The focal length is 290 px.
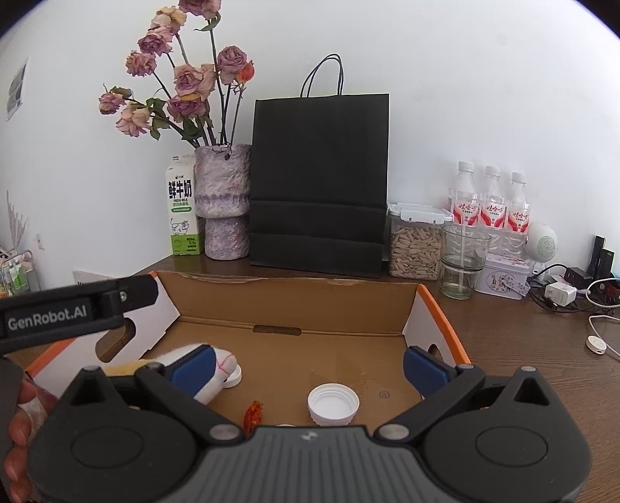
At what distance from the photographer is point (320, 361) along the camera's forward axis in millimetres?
294

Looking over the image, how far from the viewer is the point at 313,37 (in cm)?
46.6

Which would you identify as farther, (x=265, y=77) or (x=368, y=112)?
(x=265, y=77)

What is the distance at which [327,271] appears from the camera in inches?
21.03

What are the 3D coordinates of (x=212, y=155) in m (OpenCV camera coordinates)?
(-0.189, -0.240, 0.499)

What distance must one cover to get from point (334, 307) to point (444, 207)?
37.6cm

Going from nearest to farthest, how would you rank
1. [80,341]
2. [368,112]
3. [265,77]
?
[80,341] < [368,112] < [265,77]

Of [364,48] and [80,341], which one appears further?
[364,48]

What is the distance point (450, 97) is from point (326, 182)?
33.0cm

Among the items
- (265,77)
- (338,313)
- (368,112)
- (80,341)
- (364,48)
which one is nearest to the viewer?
(80,341)

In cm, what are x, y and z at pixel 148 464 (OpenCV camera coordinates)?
(-3.1, 3.5, 4.0)

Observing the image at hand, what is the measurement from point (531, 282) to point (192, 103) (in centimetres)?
74.1

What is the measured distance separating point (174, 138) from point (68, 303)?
0.725 metres

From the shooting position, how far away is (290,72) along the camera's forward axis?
1.677 feet

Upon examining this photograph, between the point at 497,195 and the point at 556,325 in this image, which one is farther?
the point at 497,195

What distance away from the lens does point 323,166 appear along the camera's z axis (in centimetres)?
47.2

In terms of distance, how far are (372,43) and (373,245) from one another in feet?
1.447

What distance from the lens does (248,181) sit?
0.553m

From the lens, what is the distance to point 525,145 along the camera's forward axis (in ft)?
1.430

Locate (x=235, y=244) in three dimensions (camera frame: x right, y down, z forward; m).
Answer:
(-0.158, -0.074, 0.591)

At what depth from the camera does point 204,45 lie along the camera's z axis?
1.695 feet

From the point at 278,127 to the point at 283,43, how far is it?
10.06 inches

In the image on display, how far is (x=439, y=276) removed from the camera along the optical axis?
46.9 cm
